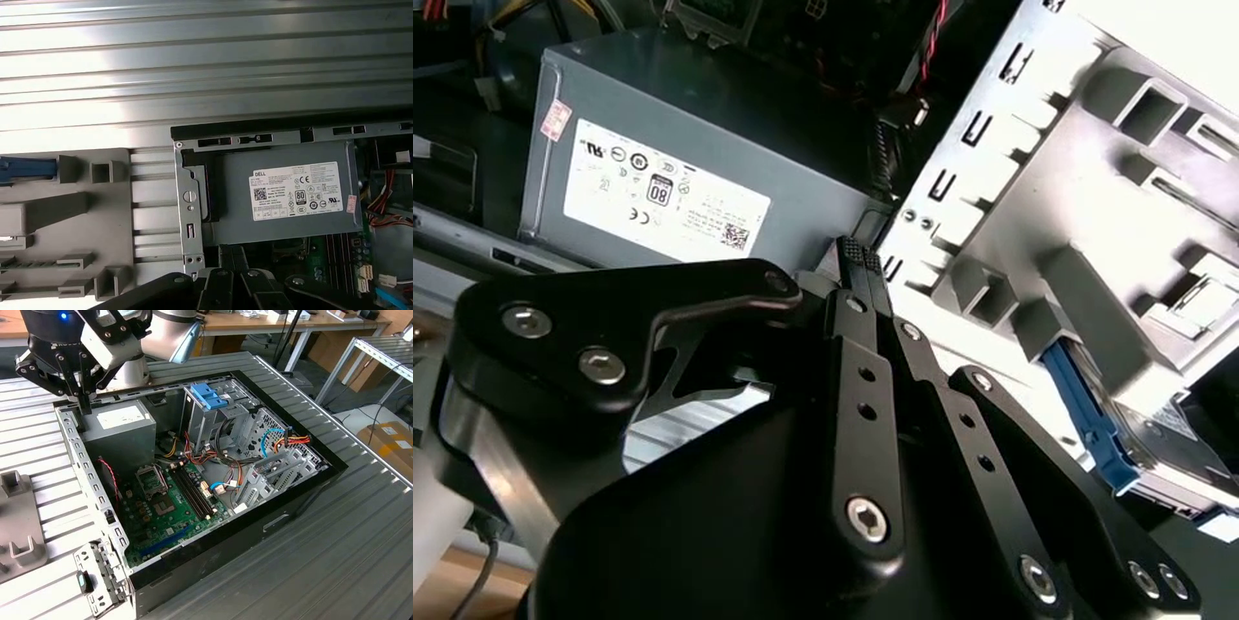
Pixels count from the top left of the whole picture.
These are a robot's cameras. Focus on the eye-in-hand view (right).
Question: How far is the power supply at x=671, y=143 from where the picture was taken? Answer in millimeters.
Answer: 193 mm from the camera.

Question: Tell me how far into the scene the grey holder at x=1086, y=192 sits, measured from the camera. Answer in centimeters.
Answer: The grey holder at x=1086, y=192 sits about 35 cm away.

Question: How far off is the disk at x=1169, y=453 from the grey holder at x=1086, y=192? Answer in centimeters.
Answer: Straight line: 17 cm.

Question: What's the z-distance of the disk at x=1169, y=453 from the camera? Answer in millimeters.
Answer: 302 mm, roughly.

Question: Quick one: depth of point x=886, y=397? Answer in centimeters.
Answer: Point x=886, y=397 sits about 9 cm away.

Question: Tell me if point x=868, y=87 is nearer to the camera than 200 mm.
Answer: no

